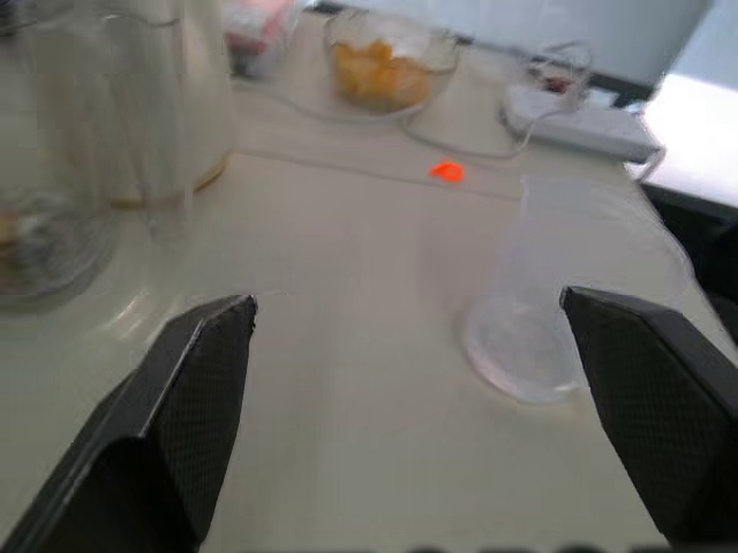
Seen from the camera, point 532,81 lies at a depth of 631 mm.
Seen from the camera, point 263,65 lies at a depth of 496 mm.
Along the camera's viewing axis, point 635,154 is 535 mm out.
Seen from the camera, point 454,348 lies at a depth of 312 mm.
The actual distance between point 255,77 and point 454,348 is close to 376 mm.
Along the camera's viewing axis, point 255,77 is 501 mm out.
